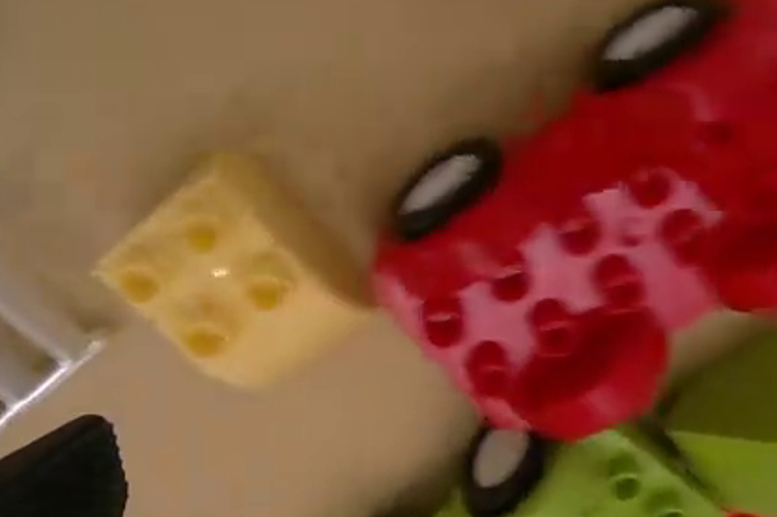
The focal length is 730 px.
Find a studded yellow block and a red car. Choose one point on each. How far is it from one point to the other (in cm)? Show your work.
Studded yellow block: at (232, 269), depth ≈ 14.2 cm
Red car: at (708, 180), depth ≈ 13.1 cm
Offset in the image plane ≈ 9.1 cm
Depth offset = 14.2 - 13.1 = 1.1 cm
Straight-line distance = sqrt(offset in the image plane^2 + depth offset^2) = sqrt(9.1^2 + 1.1^2) = 9.2 cm
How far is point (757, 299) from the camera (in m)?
0.14
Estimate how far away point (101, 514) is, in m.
0.09
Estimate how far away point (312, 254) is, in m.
0.15
